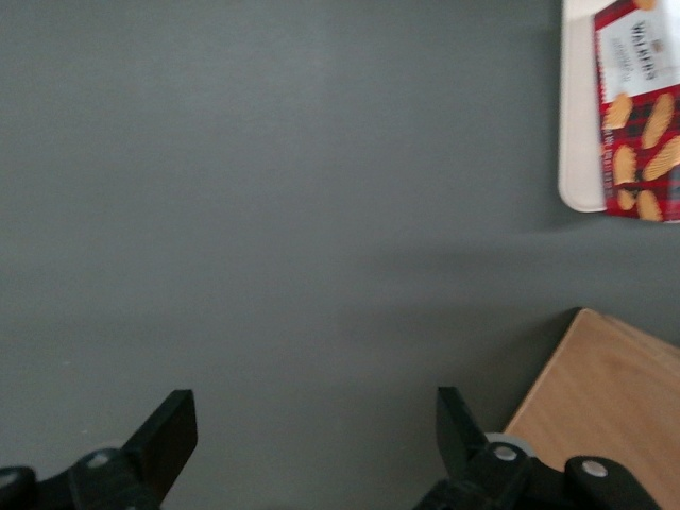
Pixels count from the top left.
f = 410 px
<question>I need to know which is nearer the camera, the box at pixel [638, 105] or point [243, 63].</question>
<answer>The box at pixel [638, 105].</answer>
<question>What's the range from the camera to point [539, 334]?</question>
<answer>20.6 in.</answer>
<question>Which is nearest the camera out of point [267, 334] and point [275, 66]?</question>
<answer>Point [275, 66].</answer>
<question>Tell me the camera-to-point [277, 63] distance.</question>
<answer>18.0 in.</answer>
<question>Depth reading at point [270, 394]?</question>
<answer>22.4 in.</answer>
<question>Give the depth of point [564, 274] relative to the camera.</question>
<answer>19.7 in.</answer>
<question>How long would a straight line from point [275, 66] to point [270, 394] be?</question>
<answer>16.4 in.</answer>
